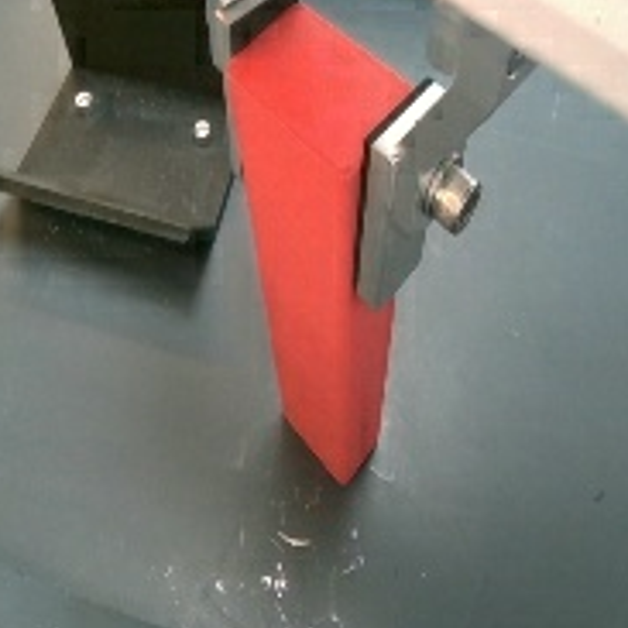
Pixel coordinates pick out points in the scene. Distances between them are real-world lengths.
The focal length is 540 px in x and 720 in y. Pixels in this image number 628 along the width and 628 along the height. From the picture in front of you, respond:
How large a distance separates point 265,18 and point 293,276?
5.6 centimetres

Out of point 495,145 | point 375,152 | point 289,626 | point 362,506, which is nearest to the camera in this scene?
point 375,152

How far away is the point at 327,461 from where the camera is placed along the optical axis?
0.235m

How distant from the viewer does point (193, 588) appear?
0.220m

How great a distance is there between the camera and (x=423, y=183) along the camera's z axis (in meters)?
0.115

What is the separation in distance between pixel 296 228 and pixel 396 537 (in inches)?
5.22

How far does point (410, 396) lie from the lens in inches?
10.18

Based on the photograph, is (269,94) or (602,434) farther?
(602,434)

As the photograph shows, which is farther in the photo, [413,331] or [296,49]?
[413,331]

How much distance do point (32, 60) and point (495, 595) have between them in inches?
14.11

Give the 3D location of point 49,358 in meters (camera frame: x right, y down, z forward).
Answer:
(-0.131, 0.017, 0.260)

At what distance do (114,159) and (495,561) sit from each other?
25.1 centimetres

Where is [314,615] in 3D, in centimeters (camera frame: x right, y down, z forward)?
(0.0, 9.3, 21.9)

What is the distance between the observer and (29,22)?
0.359 metres

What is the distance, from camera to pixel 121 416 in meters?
0.249

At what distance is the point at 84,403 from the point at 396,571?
15.4cm

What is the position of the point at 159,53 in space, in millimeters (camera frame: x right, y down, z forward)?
(-91, -115, 309)

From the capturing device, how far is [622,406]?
26.0 cm

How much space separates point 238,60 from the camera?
0.420 ft

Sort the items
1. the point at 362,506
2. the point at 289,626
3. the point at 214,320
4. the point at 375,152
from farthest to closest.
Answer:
1. the point at 214,320
2. the point at 362,506
3. the point at 289,626
4. the point at 375,152

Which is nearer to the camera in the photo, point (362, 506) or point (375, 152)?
point (375, 152)

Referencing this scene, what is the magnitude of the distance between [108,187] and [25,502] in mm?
133

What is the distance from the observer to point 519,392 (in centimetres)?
26.1
